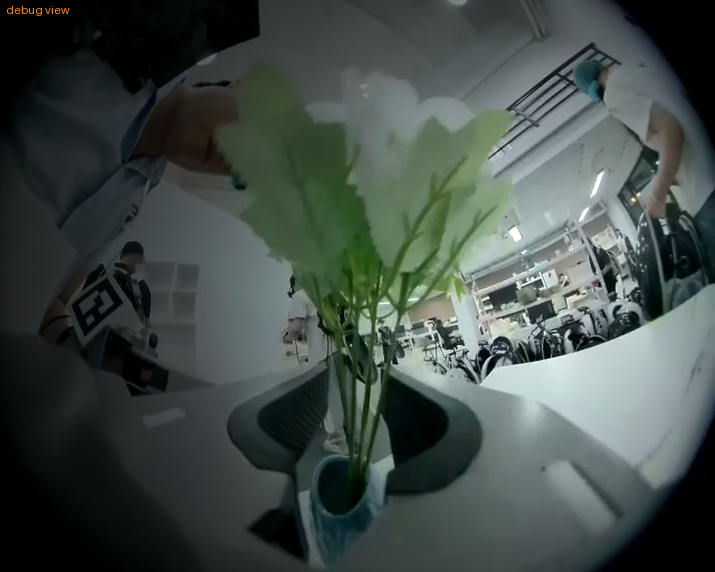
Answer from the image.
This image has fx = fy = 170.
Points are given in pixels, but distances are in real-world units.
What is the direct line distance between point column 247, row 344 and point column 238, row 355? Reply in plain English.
Just about 0.15m.
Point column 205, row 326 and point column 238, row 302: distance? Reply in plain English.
My estimate is 0.45m.
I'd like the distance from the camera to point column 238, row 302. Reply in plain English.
Roughly 1.70m.
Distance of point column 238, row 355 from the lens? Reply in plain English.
Roughly 1.49m.
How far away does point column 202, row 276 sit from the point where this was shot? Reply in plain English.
Roughly 1.48m.
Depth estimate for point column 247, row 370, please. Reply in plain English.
Point column 247, row 370 sits about 1.48m away.
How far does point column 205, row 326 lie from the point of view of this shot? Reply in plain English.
Somewhere near 1.37m.
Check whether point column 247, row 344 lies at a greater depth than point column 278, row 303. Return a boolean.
False
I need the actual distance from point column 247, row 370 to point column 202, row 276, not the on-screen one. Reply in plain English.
Looks like 1.11m.
